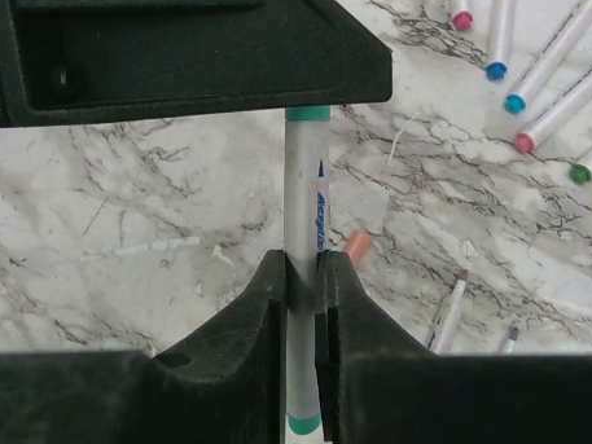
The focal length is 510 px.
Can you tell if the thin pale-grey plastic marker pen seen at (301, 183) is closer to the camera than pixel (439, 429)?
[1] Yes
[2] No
2
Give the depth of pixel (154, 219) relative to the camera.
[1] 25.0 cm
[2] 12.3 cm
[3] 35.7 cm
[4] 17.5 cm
3
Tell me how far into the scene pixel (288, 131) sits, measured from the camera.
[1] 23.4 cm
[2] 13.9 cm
2
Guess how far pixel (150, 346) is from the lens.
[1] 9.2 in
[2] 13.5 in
2
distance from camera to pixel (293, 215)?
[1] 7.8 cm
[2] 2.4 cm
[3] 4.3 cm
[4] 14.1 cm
4
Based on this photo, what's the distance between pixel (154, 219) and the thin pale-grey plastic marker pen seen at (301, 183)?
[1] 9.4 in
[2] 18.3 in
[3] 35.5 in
1
